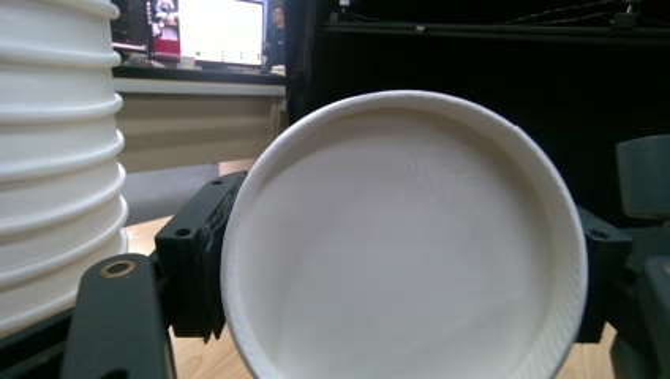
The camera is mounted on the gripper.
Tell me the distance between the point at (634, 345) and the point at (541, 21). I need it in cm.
129.6

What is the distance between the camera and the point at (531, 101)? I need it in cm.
109.1

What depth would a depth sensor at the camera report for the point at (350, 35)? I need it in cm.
149.6

